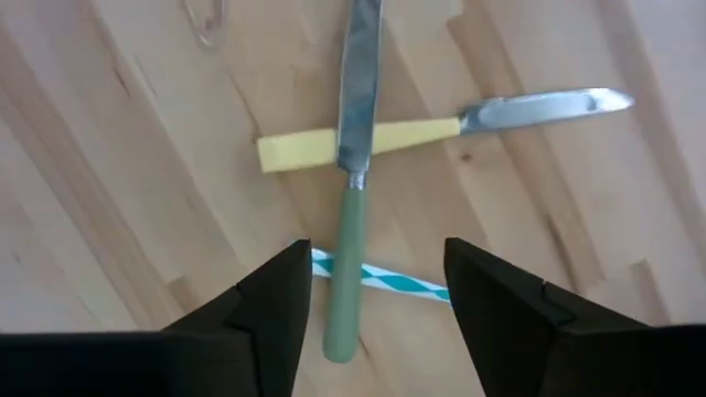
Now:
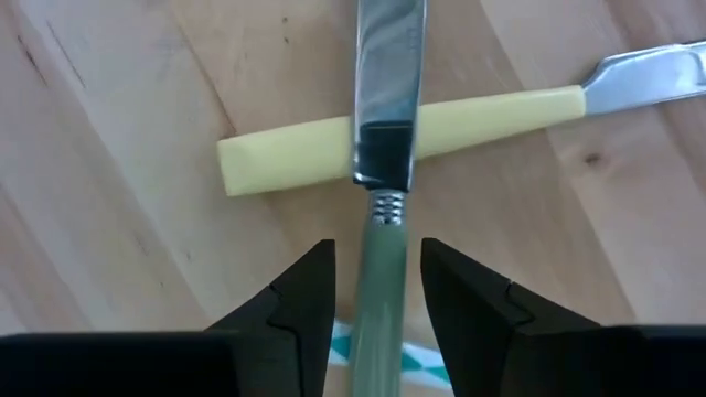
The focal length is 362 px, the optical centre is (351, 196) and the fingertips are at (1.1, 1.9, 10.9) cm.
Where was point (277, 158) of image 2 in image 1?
[294, 150]
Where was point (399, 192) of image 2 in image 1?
[363, 174]
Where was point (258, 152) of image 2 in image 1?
[281, 147]
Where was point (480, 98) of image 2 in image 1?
[405, 121]
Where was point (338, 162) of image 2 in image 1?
[327, 155]
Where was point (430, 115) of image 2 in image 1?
[380, 129]
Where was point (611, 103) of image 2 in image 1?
[474, 127]
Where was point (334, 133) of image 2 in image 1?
[325, 138]
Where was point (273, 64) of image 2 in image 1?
[285, 93]
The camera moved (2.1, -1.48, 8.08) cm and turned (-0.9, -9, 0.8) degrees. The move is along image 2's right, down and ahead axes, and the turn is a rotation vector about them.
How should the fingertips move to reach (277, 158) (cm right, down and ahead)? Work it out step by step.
In image 1: (294, 150)
Lens distortion: small
Without the rotation = (294, 150) rotated by (0.9, 9, -0.8) degrees = (351, 145)
Parallax in x = 351 − 277 = 74 px
Pixels from centre = 351 − 351 = 0 px
Depth = (focal length × move right − pixels from centre × move ahead) ÷ parallax = (362 × 2.1 − 0 × 8.08) ÷ 74 = (760.2 − 0) ÷ 74 = 760.2 ÷ 74 = 10.3 cm
Right of the camera = (x − centre x) × depth ÷ focal length = (277 − 351) × 10.3 ÷ 362 = -2.1 cm
Down from the camera = (y − centre y) × depth ÷ focal length = (158 − 196) × 10.3 ÷ 362 = -1.1 cm
Offset = (right, down, depth) − fingertips = (-2.1, -1.1, 10.3) − (1.1, 1.9, 10.9) = (-3.2, -3.0, -0.6) cm
If I closed now, would that point be between the fingertips? no
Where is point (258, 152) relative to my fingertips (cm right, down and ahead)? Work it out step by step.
In image 1: (281, 147)
Lens distortion: small
Without the rotation = (281, 147) rotated by (0.9, 9, -0.8) degrees = (338, 143)
Parallax in x = 338 − 258 = 80 px
Pixels from centre = 338 − 351 = -13 px
Depth = (focal length × move right − pixels from centre × move ahead) ÷ parallax = (362 × 2.1 − (-13) × 8.08) ÷ 80 = (760.2 − (-105.04)) ÷ 80 = 865.24 ÷ 80 = 10.8 cm
Right of the camera = (x − centre x) × depth ÷ focal length = (258 − 351) × 10.8 ÷ 362 = -2.8 cm
Down from the camera = (y − centre y) × depth ÷ focal length = (152 − 196) × 10.8 ÷ 362 = -1.3 cm
Offset = (right, down, depth) − fingertips = (-2.8, -1.3, 10.8) − (1.1, 1.9, 10.9) = (-3.9, -3.2, -0.1) cm
If I closed now, would that point be between the fingertips? no
